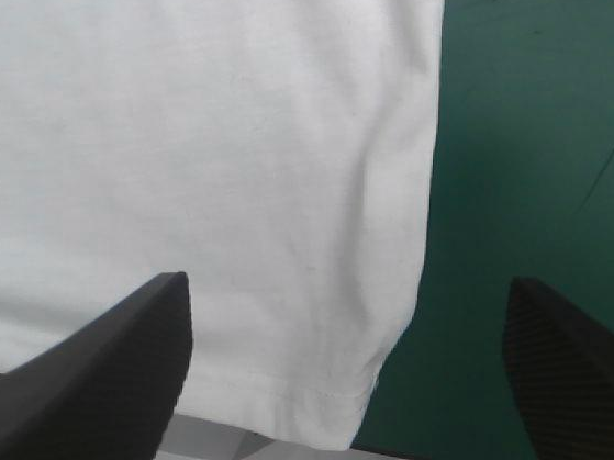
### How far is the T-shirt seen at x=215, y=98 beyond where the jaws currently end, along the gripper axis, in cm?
8.8 centimetres

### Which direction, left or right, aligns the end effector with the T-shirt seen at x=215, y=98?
left

